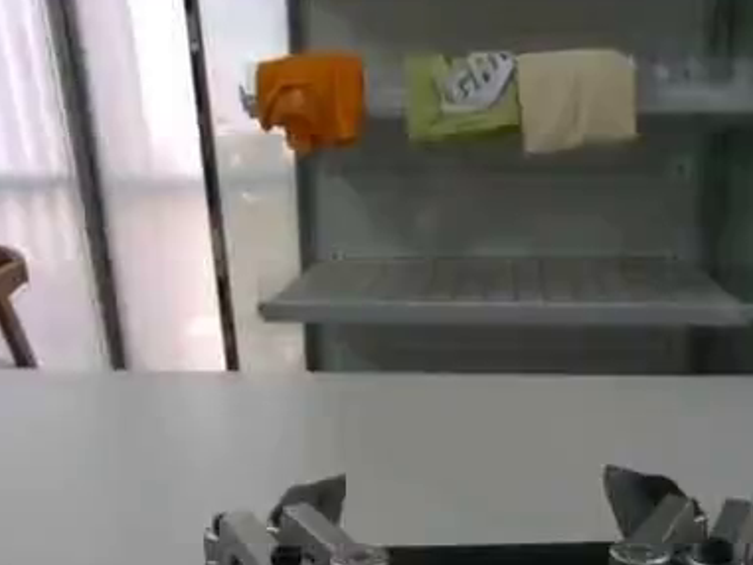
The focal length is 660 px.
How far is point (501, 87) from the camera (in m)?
1.070
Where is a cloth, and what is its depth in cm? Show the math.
Location: (578, 83)
Opposite edges: (522, 104), (634, 94)
Span in the image = √((634 − 522)² + (104 − 94)²) = 112 px
Actual span ≈ 18.3 cm
Distance from the camera = focal length × actual span / span in the image = 660 × 18.3 / 112 = 107.8 cm
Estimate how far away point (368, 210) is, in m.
1.516
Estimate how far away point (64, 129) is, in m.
1.783
